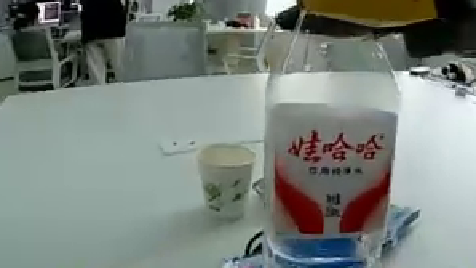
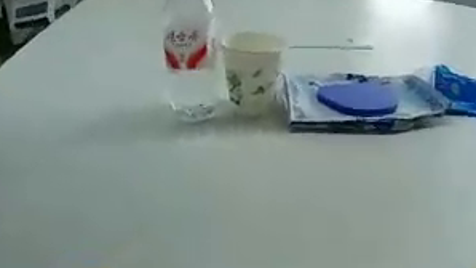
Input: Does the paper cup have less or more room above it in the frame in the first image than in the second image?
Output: More.
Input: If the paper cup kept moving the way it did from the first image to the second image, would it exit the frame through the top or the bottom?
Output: The top.
